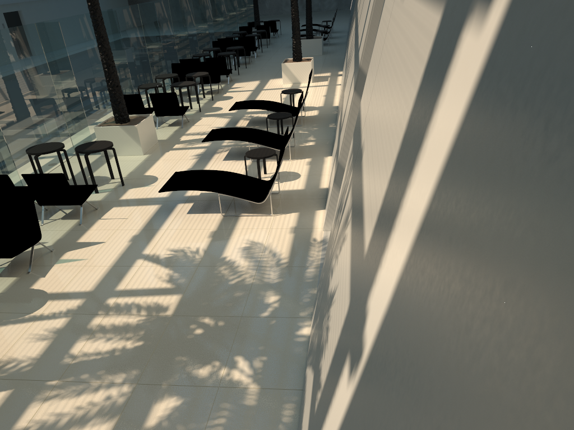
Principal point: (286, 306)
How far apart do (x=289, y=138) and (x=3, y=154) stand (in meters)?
5.16

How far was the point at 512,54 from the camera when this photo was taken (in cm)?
79

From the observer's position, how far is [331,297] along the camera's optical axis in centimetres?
335

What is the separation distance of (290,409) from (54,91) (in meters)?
9.64

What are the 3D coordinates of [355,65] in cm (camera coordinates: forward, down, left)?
(719, -354, -100)

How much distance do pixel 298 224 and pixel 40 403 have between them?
4.38m

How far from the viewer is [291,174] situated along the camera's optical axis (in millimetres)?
9301

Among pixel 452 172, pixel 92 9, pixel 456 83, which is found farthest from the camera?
pixel 92 9

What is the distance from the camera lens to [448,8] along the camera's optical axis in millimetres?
1355

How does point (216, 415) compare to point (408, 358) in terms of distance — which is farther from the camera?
point (216, 415)

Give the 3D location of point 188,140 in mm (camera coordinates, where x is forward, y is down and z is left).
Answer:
(11691, -3966, 2367)

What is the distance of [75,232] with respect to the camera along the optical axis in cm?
775

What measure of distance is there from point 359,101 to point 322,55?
17460mm

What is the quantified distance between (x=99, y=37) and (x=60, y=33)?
0.74m

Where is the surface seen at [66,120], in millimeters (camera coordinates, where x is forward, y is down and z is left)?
(10869, -4136, 4893)

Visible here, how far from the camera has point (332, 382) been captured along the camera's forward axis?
2359mm

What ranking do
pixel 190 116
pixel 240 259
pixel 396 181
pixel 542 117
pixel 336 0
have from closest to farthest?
pixel 542 117, pixel 396 181, pixel 240 259, pixel 190 116, pixel 336 0

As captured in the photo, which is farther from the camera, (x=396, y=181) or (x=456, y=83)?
(x=396, y=181)

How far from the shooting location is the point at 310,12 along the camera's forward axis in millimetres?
20719

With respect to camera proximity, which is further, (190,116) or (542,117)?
(190,116)

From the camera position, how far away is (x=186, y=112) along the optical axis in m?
14.0

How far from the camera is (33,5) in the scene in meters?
27.9

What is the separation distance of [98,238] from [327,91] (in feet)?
34.1
